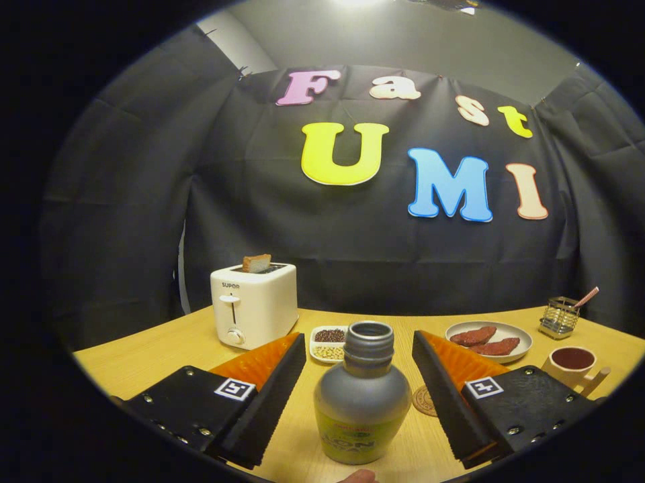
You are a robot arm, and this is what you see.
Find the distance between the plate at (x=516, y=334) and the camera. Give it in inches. approximately 11.6 inches
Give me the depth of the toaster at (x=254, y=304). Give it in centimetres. approximately 32.8 centimetres
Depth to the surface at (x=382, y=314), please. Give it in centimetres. approximately 63.3 centimetres
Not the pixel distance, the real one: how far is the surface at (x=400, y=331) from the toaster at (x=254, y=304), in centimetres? approximately 33.9 centimetres
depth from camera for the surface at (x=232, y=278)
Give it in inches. approximately 13.2 inches
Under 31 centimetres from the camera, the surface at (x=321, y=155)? no
